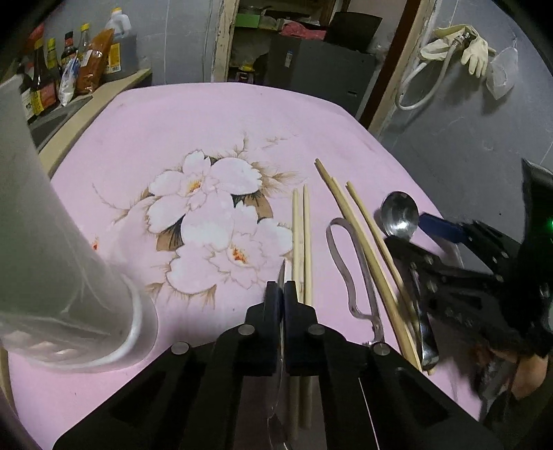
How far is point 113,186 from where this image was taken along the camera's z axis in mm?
147

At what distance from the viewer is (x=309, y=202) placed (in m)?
0.180

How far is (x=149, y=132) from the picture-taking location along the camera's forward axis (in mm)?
198

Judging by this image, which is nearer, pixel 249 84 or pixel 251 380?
pixel 251 380

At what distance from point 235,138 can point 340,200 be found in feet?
0.423

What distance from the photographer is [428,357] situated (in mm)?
105

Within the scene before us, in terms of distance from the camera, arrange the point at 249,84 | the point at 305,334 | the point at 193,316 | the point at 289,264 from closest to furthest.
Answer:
1. the point at 305,334
2. the point at 193,316
3. the point at 289,264
4. the point at 249,84

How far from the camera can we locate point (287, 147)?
0.222 metres

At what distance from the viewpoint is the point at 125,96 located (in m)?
0.252

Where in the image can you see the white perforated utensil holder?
(45, 249)

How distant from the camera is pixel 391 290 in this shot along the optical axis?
0.137 m

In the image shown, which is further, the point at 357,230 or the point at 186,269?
the point at 357,230

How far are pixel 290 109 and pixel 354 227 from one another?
0.736ft

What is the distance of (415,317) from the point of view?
0.410ft

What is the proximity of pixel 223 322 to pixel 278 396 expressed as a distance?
2.04 inches

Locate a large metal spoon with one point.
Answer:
(399, 215)

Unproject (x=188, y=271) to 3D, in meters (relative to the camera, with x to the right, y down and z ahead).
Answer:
(-0.055, 0.023, 0.120)

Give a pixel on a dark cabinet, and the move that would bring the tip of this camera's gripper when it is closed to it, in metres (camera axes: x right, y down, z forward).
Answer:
[321, 69], offset (0.224, -0.872, 0.704)

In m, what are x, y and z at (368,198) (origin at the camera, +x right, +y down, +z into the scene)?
(0.091, -0.034, 0.197)

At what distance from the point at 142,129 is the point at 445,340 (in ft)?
1.260
